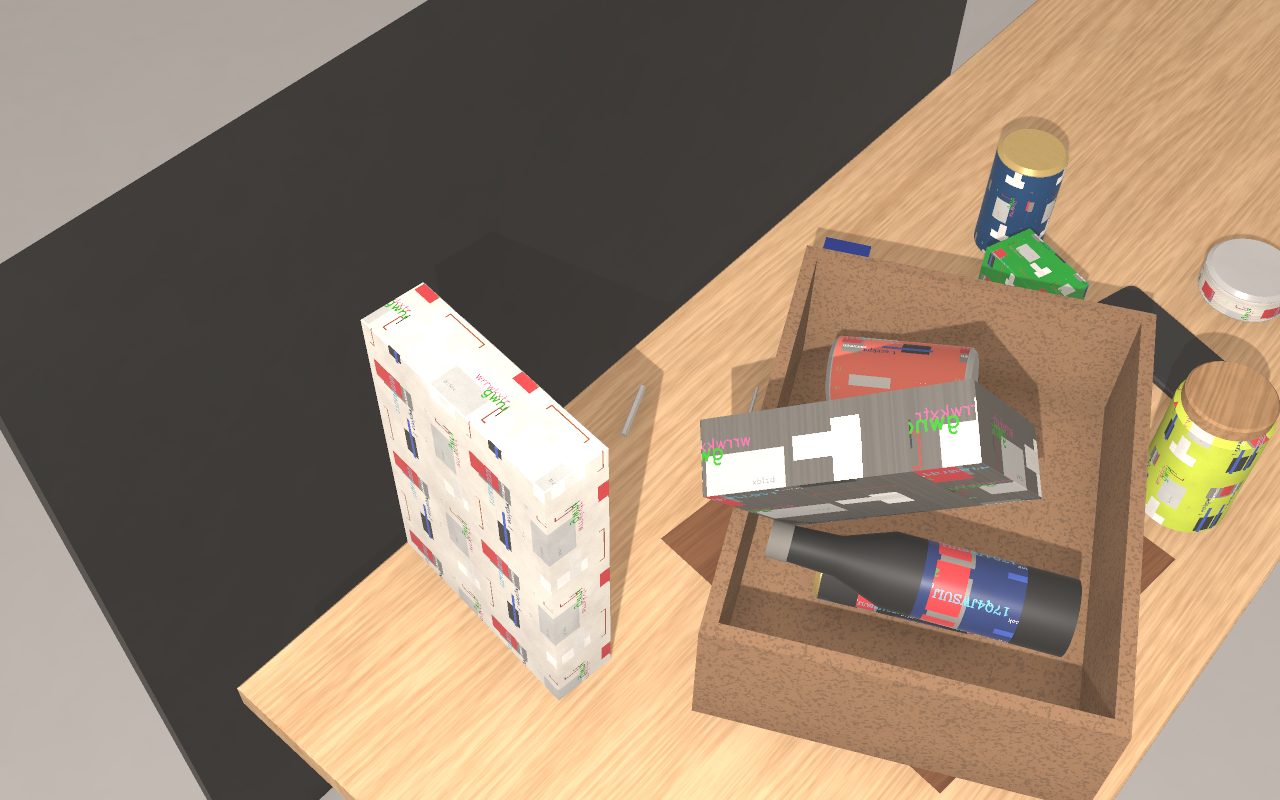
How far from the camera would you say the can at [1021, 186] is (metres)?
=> 1.32
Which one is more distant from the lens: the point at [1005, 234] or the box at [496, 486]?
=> point at [1005, 234]
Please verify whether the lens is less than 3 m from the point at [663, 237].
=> yes
